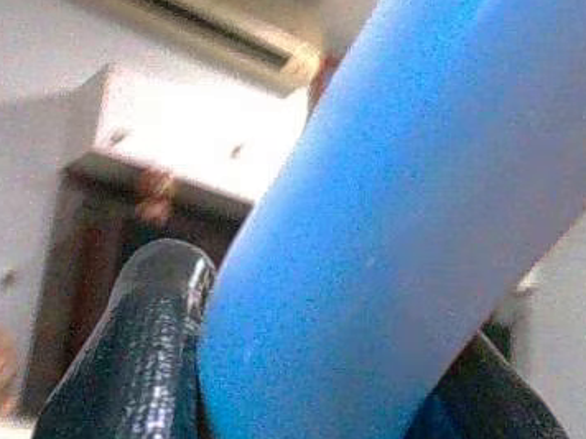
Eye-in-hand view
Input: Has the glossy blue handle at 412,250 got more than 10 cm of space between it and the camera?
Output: No.
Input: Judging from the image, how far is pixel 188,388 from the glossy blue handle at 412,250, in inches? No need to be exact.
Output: Estimated: 1 in.
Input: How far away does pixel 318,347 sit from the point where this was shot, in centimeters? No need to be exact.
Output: Depth: 6 cm.
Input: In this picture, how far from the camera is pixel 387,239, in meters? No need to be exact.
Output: I'd say 0.06 m.
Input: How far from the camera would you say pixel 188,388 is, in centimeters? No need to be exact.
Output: Looks like 6 cm.
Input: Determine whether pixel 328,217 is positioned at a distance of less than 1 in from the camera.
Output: No.
